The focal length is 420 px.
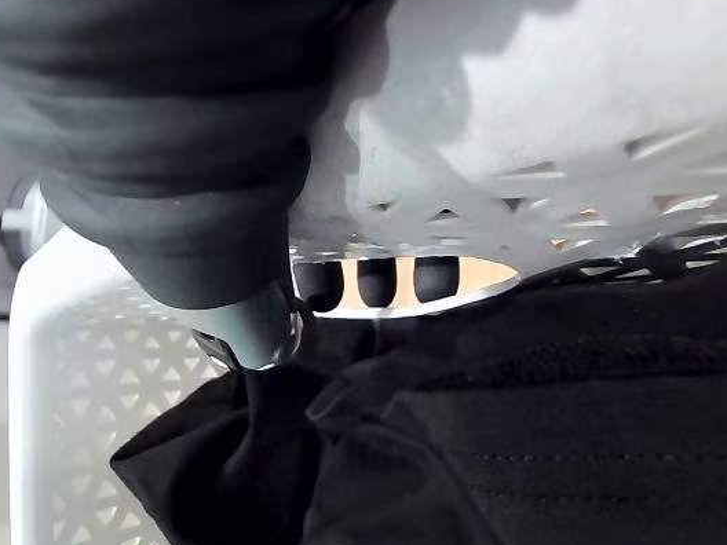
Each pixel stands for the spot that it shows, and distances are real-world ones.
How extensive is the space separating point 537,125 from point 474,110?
1.0cm

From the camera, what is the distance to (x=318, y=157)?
8.3 cm

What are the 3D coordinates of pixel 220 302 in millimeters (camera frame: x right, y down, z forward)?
(-29, 6, 86)

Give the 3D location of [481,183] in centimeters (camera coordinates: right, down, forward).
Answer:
(2.3, -1.7, 8.1)

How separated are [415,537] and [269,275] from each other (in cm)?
9.1

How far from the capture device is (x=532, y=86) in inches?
2.40

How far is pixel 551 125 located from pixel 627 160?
0.018m

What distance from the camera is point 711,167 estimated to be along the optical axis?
7.7cm

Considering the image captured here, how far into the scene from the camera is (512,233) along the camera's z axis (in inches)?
4.06

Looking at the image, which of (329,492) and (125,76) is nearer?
(125,76)

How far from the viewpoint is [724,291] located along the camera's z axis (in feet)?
0.346

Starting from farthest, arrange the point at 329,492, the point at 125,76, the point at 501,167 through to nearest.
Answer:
1. the point at 329,492
2. the point at 501,167
3. the point at 125,76

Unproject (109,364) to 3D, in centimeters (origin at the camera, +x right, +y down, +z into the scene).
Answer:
(-12.2, 4.4, 20.3)

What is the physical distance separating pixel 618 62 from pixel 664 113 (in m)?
0.013

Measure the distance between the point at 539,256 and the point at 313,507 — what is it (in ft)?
0.378

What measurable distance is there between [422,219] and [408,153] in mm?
19

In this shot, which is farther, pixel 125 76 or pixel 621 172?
pixel 621 172

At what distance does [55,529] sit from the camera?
7.29 inches

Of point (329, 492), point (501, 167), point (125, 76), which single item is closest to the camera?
point (125, 76)

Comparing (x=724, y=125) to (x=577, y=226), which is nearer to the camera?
(x=724, y=125)

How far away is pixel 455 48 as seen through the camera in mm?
62

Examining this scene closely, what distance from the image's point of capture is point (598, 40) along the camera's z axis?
0.055 m

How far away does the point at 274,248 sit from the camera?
82mm
